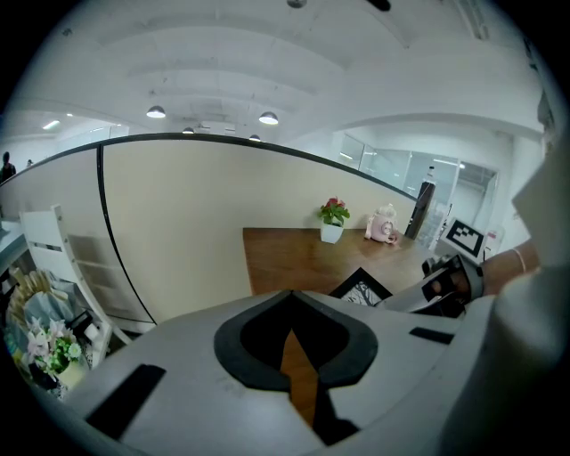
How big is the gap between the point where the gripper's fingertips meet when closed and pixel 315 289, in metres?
0.16

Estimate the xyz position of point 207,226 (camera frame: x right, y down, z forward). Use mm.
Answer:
(-254, 2, 388)

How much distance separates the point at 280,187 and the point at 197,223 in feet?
0.96

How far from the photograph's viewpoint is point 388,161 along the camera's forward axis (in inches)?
120.34

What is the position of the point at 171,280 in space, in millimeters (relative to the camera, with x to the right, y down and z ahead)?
(-451, 210, 401)

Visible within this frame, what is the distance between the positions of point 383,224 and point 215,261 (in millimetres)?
684

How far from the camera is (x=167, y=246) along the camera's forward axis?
0.36m

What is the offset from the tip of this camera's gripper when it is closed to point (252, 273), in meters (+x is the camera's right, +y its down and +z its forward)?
(-0.080, 0.043, 0.147)

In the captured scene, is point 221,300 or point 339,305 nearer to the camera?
point 339,305

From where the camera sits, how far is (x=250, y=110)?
3.78m

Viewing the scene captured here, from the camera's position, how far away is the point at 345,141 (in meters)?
3.13

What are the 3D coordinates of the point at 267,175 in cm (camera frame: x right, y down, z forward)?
(-6.3, -15.7, 39.5)

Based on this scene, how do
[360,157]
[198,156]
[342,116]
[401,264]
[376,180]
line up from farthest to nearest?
[360,157], [342,116], [376,180], [401,264], [198,156]

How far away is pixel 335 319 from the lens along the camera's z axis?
0.06 m

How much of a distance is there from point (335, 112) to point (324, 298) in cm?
367.8

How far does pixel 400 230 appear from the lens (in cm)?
89.6

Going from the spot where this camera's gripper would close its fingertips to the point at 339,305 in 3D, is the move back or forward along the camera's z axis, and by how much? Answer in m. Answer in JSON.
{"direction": "back", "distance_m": 0.033}

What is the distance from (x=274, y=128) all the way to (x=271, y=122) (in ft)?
5.03

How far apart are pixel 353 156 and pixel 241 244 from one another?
13.521 ft

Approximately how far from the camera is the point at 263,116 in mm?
2855

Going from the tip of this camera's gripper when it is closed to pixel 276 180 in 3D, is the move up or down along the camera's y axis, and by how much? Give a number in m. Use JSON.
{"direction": "up", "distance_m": 0.199}

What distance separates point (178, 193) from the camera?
1.042 ft

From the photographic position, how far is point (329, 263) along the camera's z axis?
0.34 meters

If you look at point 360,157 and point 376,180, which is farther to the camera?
point 360,157

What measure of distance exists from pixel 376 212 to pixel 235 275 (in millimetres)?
665

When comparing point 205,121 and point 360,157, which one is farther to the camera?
point 205,121

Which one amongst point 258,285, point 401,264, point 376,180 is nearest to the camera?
point 258,285
